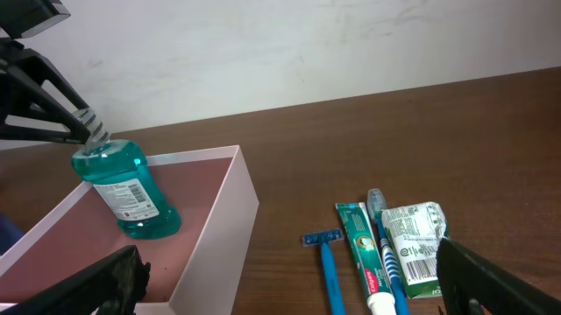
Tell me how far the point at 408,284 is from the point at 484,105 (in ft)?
1.267

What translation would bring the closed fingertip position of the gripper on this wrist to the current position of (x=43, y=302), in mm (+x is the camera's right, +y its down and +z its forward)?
(-50, -4, -35)

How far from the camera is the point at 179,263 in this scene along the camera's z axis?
1.053 ft

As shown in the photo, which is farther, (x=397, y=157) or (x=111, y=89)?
(x=111, y=89)

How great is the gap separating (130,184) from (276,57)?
15.27 inches

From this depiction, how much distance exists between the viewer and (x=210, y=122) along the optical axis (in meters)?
0.654

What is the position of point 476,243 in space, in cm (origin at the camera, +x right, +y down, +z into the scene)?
(18.6, 8.2, 26.4)

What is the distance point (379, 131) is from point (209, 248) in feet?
1.127

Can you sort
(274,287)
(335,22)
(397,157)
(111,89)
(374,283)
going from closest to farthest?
1. (374,283)
2. (274,287)
3. (397,157)
4. (335,22)
5. (111,89)

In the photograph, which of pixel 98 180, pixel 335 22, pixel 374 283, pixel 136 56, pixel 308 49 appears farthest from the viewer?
pixel 136 56

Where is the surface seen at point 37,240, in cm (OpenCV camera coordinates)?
(-24.0, 8.4, 28.1)

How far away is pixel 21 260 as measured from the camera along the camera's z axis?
10.49 inches

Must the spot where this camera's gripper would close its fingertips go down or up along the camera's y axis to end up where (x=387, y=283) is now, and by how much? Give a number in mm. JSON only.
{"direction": "down", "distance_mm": 69}

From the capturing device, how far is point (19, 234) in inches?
16.99

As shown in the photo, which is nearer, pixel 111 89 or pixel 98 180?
pixel 98 180

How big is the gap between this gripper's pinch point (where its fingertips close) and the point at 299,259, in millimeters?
211

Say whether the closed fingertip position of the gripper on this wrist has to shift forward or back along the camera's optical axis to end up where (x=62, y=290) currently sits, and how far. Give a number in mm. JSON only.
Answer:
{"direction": "back", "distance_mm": 31}

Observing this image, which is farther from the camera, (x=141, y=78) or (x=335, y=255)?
(x=141, y=78)

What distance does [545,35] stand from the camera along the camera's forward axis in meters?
0.493

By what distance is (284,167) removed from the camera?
440 mm

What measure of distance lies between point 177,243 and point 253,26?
418mm

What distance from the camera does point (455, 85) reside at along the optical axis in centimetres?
54.4

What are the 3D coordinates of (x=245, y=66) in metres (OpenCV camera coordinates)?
(-0.067, -0.189, 0.594)

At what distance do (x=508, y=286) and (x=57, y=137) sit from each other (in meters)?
0.324

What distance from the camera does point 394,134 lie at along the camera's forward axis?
1.474 ft

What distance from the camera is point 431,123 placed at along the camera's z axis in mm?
453

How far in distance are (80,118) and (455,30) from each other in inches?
23.39
